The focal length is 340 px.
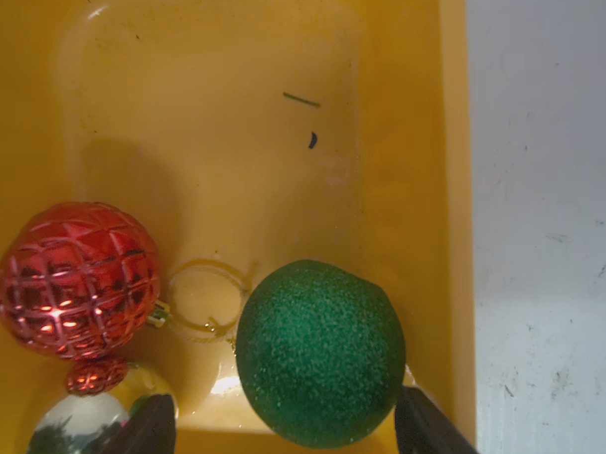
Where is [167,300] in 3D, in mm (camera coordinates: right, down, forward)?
(-65, 33, 153)

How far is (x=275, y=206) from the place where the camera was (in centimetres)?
15.0

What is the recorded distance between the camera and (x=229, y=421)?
6.24 inches

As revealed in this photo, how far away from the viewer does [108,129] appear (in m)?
0.145

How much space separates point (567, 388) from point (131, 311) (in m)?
0.182

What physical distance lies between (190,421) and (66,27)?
182 mm

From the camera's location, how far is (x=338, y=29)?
0.474ft

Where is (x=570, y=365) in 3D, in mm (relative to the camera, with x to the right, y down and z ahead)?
(110, 54, 159)

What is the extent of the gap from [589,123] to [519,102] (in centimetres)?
2.7

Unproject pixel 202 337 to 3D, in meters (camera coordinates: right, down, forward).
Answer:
(-0.048, 0.049, 0.154)

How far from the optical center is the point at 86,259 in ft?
0.360

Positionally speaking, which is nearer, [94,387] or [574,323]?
[94,387]

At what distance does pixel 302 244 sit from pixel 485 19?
0.374 feet

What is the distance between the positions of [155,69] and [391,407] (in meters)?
0.153

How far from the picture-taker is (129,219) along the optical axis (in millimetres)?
128

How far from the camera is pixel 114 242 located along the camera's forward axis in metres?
0.117

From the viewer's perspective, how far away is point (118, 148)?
146 millimetres

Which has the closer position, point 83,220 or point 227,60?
point 83,220

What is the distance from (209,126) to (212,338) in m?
0.092

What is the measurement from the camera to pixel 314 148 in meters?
0.148
